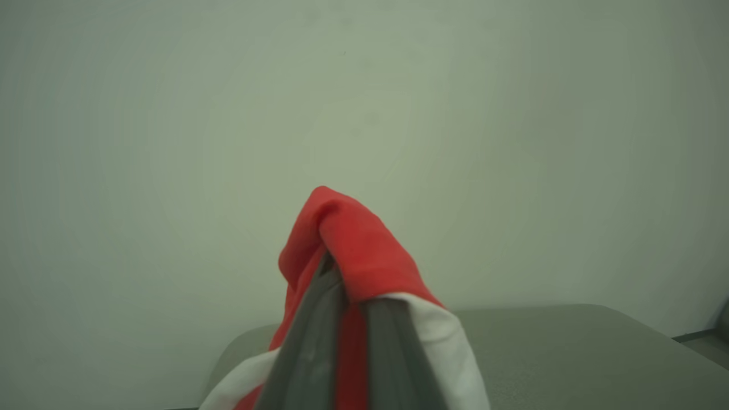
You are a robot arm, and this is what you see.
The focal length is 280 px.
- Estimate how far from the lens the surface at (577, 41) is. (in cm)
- 54.1 centimeters
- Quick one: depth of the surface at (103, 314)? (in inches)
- 21.9 inches
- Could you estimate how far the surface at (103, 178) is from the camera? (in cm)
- 47.4 centimeters
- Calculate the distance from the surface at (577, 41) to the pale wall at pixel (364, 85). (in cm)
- 44.4 centimeters
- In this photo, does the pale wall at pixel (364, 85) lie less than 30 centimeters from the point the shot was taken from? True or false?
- False
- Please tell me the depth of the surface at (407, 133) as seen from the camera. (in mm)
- 545 millimeters
